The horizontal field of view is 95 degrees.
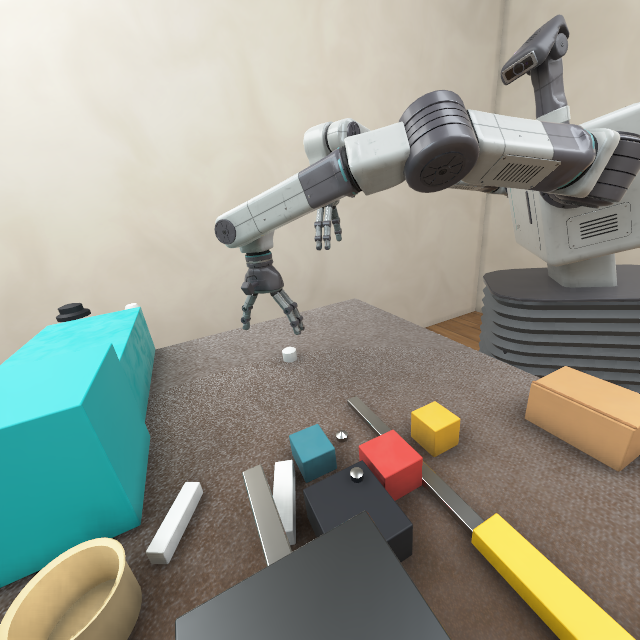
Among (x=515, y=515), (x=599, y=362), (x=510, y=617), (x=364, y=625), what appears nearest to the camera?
(x=364, y=625)

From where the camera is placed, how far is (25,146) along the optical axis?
1.22 metres

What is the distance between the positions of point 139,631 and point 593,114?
2734 mm

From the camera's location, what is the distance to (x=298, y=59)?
5.090 ft

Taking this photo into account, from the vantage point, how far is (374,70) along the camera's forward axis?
1.74 metres

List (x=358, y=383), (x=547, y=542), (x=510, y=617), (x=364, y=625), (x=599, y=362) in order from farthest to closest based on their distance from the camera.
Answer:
1. (x=599, y=362)
2. (x=358, y=383)
3. (x=547, y=542)
4. (x=510, y=617)
5. (x=364, y=625)

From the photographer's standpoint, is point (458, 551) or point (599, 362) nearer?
point (458, 551)

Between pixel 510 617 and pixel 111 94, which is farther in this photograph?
pixel 111 94

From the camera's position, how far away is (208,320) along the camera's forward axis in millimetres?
1750

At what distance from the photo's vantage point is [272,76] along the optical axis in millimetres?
1524

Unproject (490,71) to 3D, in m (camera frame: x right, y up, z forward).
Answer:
(1.211, 1.766, 2.080)

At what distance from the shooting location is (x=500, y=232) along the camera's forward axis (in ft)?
7.82

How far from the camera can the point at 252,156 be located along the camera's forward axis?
159.3 centimetres

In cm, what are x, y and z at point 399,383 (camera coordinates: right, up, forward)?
(16.5, -13.2, 60.6)

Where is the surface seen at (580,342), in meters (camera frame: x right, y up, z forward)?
(0.650, -0.056, 0.730)

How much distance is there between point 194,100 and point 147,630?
182.5 cm

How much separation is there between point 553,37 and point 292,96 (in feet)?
4.35

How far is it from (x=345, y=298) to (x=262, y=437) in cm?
167.9

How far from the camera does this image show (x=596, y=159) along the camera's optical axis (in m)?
0.46

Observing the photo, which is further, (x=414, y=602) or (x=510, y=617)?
(x=510, y=617)

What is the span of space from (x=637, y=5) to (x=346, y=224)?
5.815 ft

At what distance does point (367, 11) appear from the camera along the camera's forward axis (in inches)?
64.00

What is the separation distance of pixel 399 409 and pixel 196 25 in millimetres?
1852
